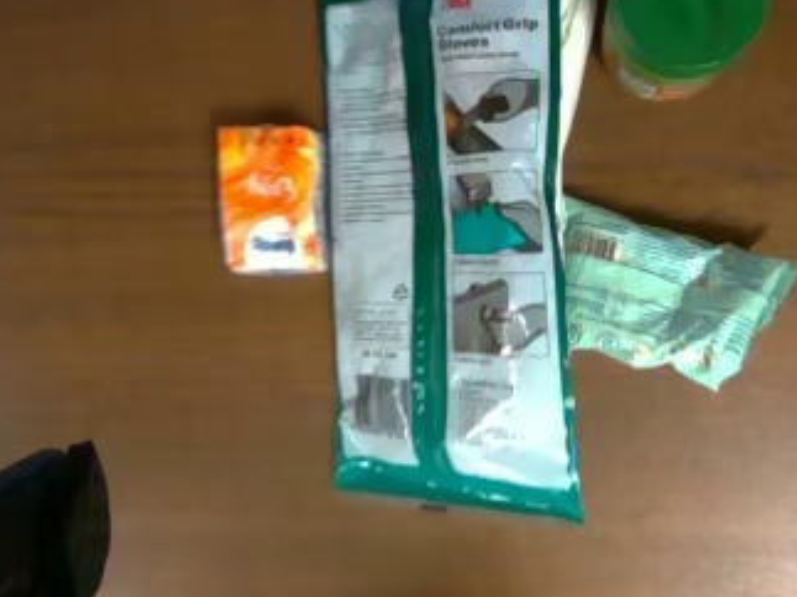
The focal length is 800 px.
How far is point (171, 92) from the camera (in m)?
0.444
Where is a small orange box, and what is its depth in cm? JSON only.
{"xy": [270, 154], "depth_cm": 41.2}
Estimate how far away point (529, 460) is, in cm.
37.3
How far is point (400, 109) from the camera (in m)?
0.411
